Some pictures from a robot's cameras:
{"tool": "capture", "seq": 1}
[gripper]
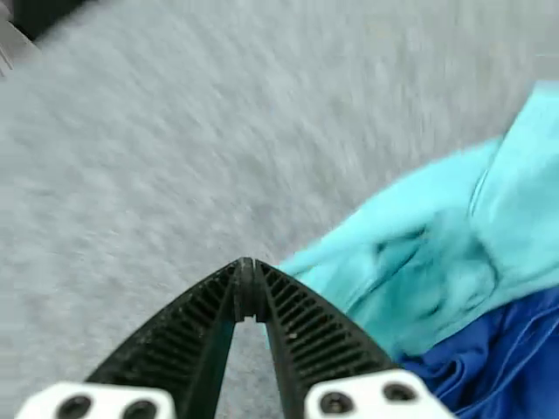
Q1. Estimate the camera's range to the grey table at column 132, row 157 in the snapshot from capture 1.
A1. 29 cm

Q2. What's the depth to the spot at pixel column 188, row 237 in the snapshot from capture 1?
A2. 27 cm

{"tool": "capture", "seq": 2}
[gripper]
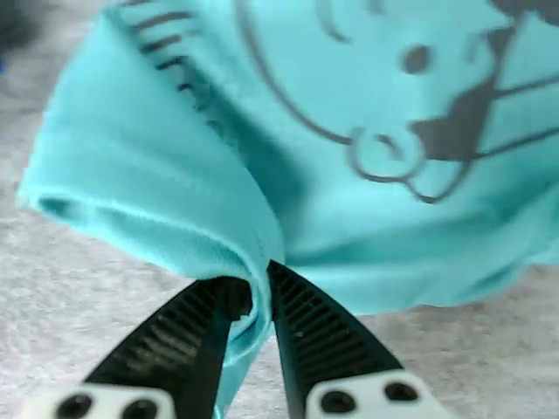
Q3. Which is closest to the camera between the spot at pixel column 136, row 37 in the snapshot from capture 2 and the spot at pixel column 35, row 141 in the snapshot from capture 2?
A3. The spot at pixel column 136, row 37 in the snapshot from capture 2

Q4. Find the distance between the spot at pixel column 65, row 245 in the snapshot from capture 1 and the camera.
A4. 28 cm

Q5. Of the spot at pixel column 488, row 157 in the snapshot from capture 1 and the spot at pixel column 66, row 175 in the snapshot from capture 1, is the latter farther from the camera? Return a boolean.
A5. True

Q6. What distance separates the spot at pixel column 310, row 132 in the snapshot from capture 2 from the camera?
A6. 14 cm

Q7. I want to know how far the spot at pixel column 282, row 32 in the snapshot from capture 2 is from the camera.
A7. 12 cm

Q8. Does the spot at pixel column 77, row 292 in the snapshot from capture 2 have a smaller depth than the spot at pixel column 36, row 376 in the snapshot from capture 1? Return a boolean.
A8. True

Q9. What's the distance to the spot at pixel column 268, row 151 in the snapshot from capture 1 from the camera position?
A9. 26 cm

